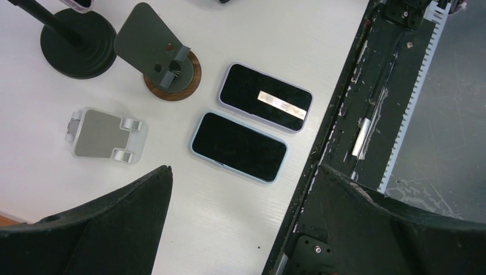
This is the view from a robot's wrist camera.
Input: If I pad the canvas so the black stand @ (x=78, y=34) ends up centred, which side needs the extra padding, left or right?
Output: Left.
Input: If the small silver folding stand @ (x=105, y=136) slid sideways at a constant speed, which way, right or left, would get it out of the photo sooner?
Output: Left.
